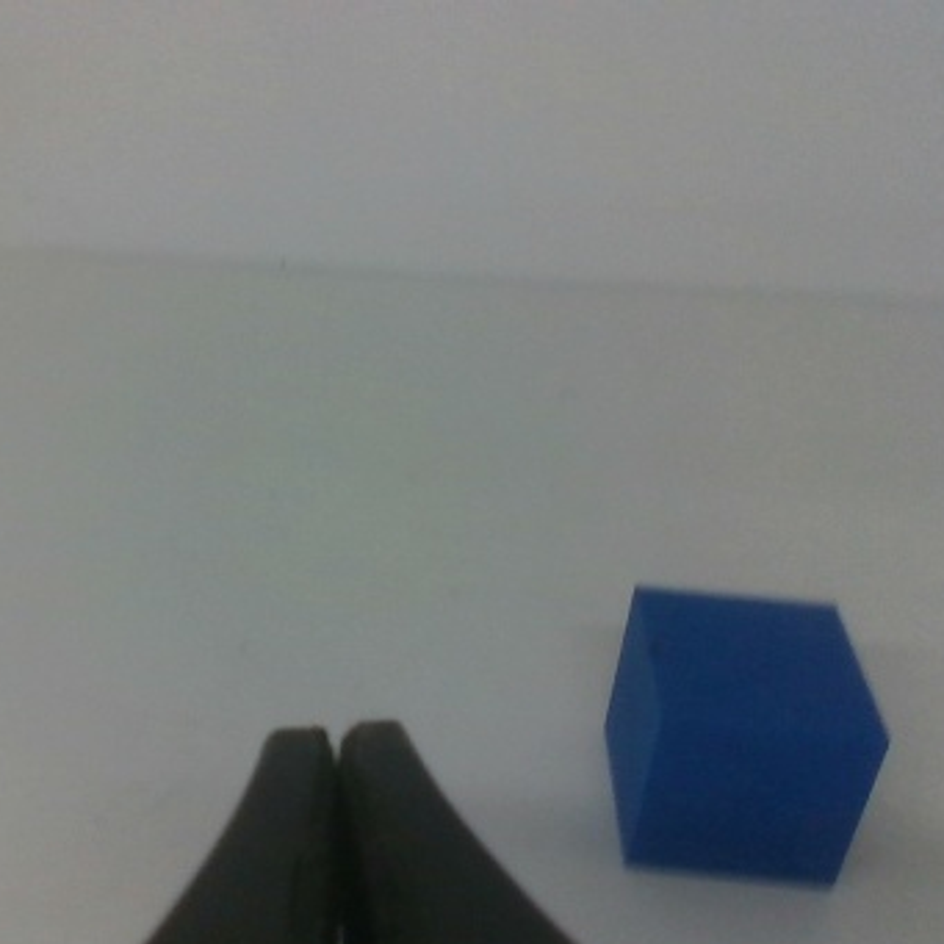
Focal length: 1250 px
Question: If x were measured rightward from the left edge, which of the blue cube at pixel (x=743, y=734) and the image centre would have the higher x, the centre or the object?
Answer: the object

Question: Does the blue cube at pixel (x=743, y=734) appear somewhere other than left of the photo's centre?
Answer: yes

